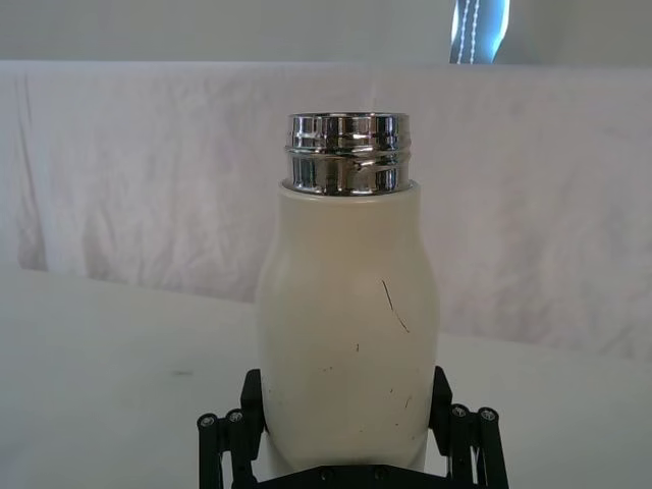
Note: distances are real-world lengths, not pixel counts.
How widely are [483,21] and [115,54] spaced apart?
74.1 centimetres

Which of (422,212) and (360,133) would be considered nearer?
(360,133)

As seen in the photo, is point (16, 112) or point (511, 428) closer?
point (511, 428)

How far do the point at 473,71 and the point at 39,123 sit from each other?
0.640 metres

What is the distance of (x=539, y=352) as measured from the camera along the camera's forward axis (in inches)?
17.66

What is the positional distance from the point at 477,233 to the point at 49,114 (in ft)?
2.149

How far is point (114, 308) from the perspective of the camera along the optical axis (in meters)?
0.518

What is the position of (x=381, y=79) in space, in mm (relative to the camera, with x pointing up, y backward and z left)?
(208, -486, -64)

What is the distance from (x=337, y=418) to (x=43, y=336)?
1.470 feet

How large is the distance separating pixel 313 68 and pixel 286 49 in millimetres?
307

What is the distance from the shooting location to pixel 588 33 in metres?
0.643

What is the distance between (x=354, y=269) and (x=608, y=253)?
0.489 m

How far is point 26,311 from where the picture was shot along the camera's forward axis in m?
0.502

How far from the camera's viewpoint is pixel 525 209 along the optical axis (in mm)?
491

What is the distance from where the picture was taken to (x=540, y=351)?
451 millimetres

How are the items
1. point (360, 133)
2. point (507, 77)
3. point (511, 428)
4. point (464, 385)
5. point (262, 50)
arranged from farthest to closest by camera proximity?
point (262, 50)
point (507, 77)
point (464, 385)
point (511, 428)
point (360, 133)

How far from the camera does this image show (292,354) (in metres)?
0.134

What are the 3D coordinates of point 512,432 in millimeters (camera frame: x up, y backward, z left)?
(-149, -326, -151)

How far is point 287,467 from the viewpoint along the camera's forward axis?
149 mm

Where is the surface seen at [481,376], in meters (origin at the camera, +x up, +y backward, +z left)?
(-0.126, -0.402, -0.153)

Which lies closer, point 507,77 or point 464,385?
point 464,385

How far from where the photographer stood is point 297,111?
0.518m

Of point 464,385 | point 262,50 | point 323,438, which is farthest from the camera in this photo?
point 262,50
